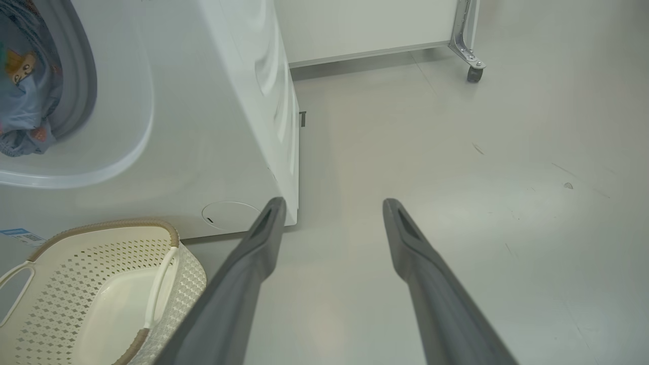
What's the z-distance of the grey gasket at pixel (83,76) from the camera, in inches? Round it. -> approx. 11 inches
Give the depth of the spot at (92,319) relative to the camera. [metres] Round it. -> approx. 0.48 metres
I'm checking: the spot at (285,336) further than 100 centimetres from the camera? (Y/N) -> N
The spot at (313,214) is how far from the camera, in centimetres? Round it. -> approx. 58 centimetres
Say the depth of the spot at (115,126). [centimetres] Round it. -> approx. 33 centimetres
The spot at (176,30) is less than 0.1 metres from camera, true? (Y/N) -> N
